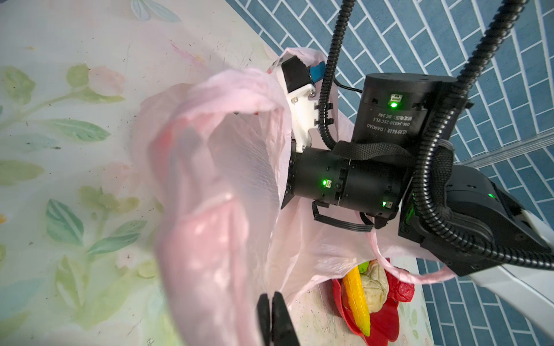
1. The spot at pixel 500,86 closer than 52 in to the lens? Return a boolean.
True
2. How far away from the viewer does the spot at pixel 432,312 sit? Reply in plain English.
The depth is 27.7 in.
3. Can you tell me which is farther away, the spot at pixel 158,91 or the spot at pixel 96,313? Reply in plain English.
The spot at pixel 158,91 is further.
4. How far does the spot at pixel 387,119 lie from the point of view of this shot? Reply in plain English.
Depth: 5.6 in.
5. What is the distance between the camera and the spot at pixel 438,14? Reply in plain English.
It's about 18.7 in away.
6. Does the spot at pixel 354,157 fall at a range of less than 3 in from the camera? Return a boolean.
False
